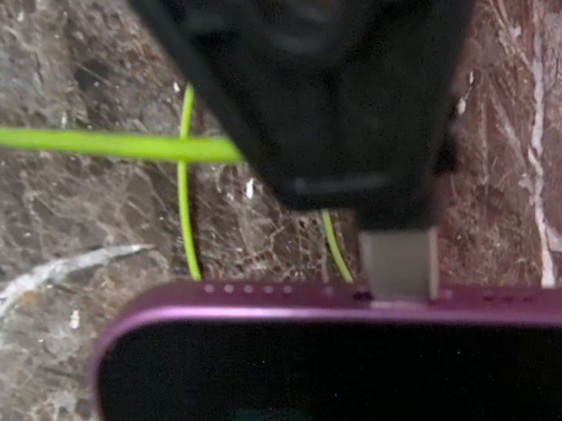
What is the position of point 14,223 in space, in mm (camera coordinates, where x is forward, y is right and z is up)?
(155, -70, -5)

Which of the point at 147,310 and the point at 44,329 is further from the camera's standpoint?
the point at 44,329

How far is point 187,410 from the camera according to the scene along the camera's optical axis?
63 mm

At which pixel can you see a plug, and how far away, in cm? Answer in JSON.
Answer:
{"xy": [395, 260], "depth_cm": 5.4}

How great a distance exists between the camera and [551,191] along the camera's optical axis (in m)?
0.21

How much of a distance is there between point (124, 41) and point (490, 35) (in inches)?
5.51

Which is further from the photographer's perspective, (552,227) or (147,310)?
(552,227)

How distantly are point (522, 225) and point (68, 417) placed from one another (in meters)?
0.17

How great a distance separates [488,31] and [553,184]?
0.07 metres

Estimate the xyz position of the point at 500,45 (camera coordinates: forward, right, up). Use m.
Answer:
(0.217, 0.092, 0.062)

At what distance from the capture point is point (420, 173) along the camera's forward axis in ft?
0.15

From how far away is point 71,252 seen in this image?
15.6 cm

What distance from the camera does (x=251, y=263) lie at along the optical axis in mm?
169

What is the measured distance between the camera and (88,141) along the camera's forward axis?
164 millimetres

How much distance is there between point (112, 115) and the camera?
16.8 centimetres

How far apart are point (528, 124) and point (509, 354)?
0.605 feet

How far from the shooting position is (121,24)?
17.5 centimetres
